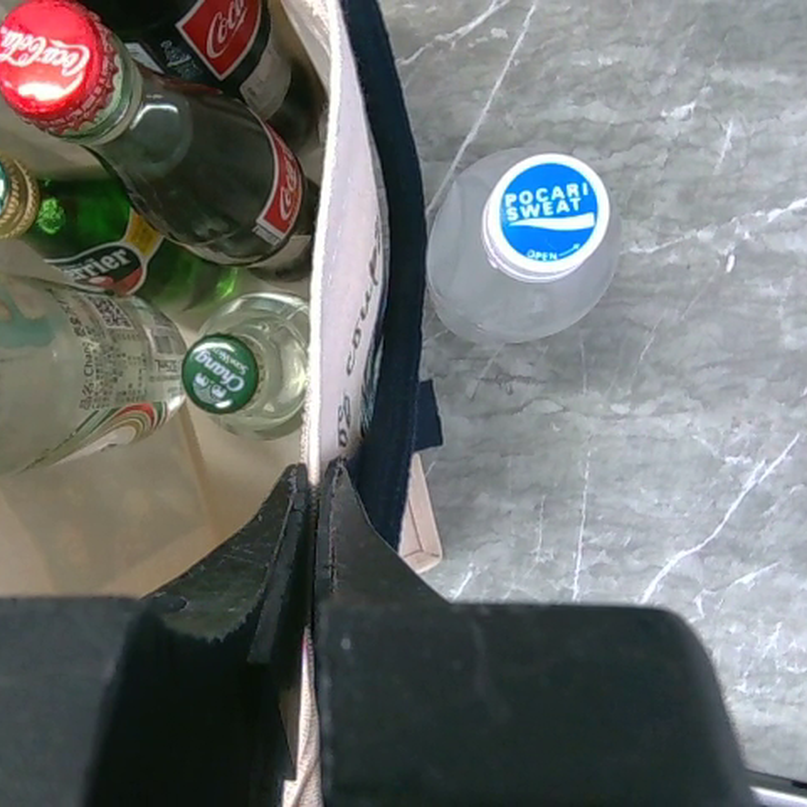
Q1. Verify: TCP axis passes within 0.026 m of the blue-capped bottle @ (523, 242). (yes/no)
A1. no

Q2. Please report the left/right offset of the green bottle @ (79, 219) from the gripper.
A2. 0.094 m left

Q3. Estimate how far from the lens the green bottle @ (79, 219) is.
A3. about 0.248 m

